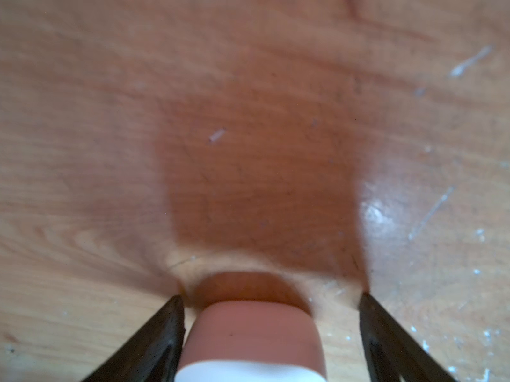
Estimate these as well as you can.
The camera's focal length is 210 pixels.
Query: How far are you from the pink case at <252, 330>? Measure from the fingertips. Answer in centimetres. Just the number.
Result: 1.7
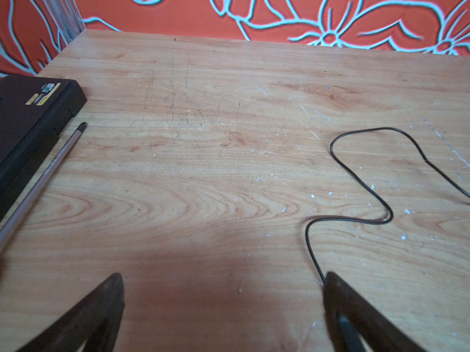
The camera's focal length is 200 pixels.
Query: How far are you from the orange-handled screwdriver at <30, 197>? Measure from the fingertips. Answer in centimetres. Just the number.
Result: 18.6
